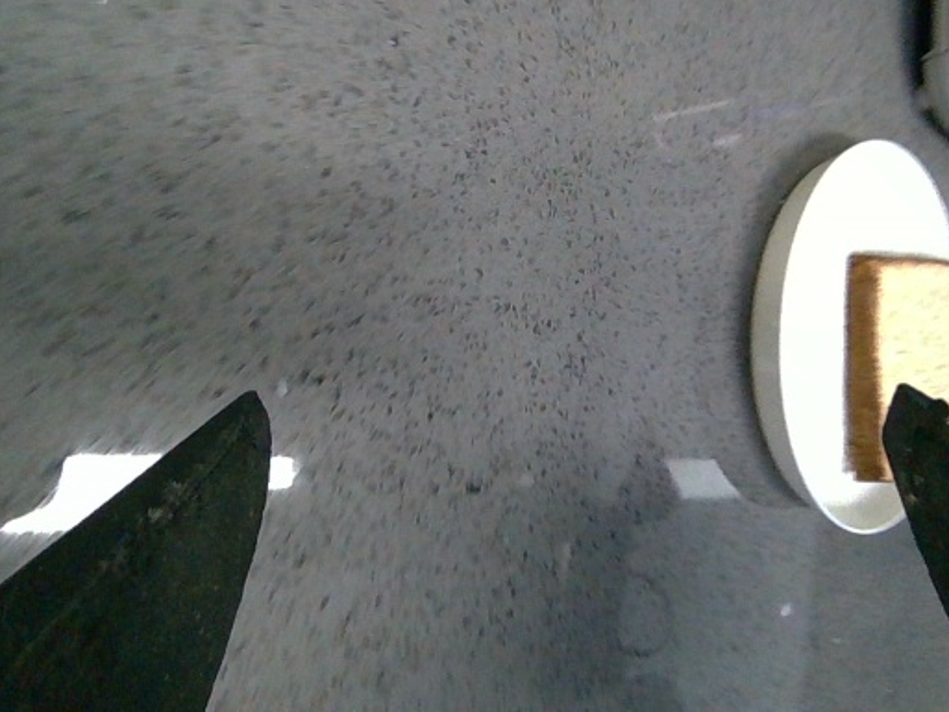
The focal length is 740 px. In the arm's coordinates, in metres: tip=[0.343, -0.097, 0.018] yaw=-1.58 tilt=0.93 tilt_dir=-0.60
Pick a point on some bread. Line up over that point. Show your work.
Bread: pixel (931, 324)
Going straight down, the gripper lands at: (283, 415)
Error right in the picture: about 0.305 m
Error up in the picture: about 0.051 m
Picture right, in the arm's axes = (cos(yaw), sin(yaw)) = (cos(-1.58), sin(-1.58)) = (-0.009, -1.000)
Picture up, in the arm's axes = (-sin(yaw), cos(yaw)) = (1.000, -0.009)
Move = error right * picture right + error up * picture up = 0.305 * (-0.009, -1.000) + 0.051 * (1.000, -0.009) = (0.048, -0.305) m
New position = tip + move = (0.343, -0.097) + (0.048, -0.305) = (0.391, -0.402) m
Length of the move = sqrt(0.048^2 + (-0.305)^2) = 0.309 m
Already lined up (within 0.02 m)? 0.309 >= 0.02, so no
